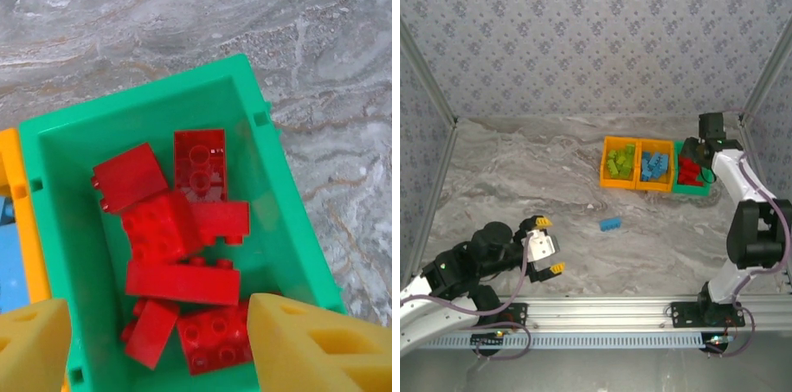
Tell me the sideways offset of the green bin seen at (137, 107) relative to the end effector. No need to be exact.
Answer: left by 10 millimetres
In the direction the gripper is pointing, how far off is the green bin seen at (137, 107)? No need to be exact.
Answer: 98 millimetres
